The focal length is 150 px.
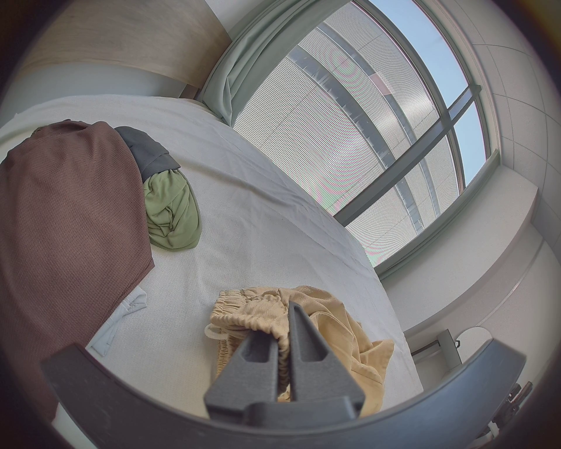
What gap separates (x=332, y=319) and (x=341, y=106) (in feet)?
4.32

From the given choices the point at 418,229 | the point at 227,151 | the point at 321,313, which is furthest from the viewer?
the point at 418,229

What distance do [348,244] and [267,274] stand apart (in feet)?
2.89

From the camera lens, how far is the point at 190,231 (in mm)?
201

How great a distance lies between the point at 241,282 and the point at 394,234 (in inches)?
74.44

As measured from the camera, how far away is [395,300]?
1419mm

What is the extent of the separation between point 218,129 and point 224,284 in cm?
77.3

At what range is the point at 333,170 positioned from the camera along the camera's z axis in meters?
1.21

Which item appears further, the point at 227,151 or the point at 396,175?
the point at 396,175

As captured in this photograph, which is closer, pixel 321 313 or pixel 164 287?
pixel 321 313

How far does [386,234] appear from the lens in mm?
1513

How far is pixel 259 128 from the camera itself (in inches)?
38.71

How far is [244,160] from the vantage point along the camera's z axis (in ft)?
2.08

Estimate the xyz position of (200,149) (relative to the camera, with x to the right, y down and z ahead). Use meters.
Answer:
(-0.244, -0.232, 0.404)

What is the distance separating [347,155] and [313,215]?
0.72 meters

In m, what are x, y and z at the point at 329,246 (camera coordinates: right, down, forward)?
(0.223, 0.096, 0.664)

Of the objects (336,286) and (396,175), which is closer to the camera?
(336,286)

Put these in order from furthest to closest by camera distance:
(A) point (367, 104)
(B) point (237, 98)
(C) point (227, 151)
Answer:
(A) point (367, 104), (B) point (237, 98), (C) point (227, 151)

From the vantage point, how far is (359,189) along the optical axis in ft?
4.36

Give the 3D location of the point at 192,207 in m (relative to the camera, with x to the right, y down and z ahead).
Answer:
(-0.141, -0.029, 0.224)

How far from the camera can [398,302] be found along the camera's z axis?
1388 millimetres

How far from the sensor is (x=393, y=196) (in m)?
1.26

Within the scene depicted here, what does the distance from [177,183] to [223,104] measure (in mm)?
888
